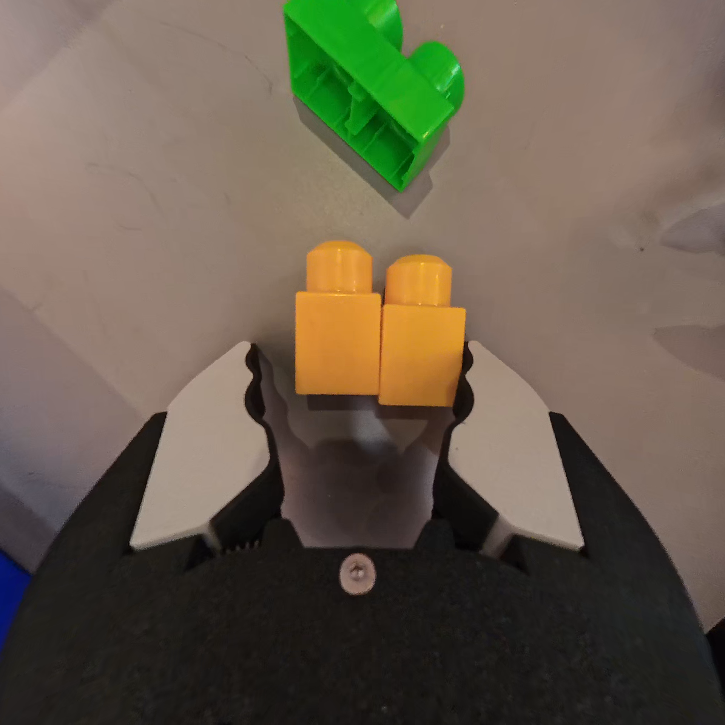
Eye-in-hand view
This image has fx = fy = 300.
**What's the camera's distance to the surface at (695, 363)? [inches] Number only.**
6.0

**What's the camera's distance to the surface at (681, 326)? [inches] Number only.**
5.9

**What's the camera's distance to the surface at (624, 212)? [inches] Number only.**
5.7

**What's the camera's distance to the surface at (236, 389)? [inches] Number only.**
3.7

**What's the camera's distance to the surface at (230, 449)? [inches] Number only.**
2.9

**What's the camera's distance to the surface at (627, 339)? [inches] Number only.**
5.9

